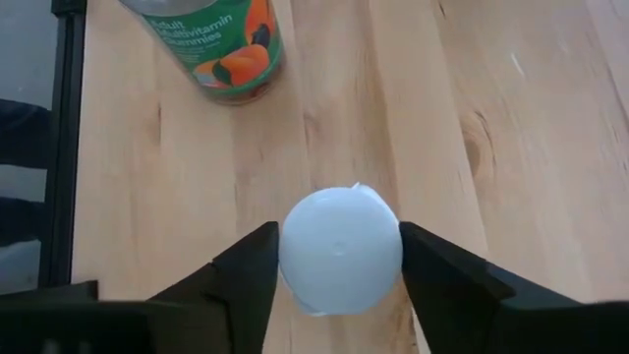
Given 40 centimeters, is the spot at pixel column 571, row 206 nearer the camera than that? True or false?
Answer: true
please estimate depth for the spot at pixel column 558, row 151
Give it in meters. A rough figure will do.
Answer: 0.18
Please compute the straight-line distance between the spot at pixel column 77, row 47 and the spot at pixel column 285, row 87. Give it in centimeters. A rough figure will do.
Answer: 16
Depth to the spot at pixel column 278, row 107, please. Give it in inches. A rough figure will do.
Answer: 8
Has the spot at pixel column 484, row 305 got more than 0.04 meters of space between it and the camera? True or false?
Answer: true
